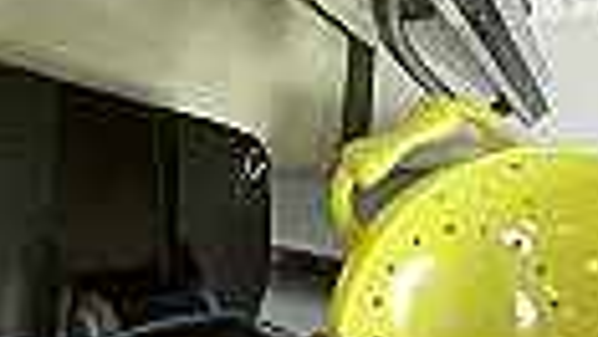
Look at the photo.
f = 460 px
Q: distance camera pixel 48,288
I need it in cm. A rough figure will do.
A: roughly 44 centimeters
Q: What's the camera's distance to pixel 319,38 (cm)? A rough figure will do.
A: roughly 150 centimeters
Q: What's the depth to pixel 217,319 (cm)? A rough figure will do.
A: roughly 48 centimeters
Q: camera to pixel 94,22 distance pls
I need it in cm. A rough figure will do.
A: roughly 84 centimeters
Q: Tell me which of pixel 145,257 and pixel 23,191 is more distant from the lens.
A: pixel 145,257
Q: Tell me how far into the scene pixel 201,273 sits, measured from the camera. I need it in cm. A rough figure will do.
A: roughly 67 centimeters
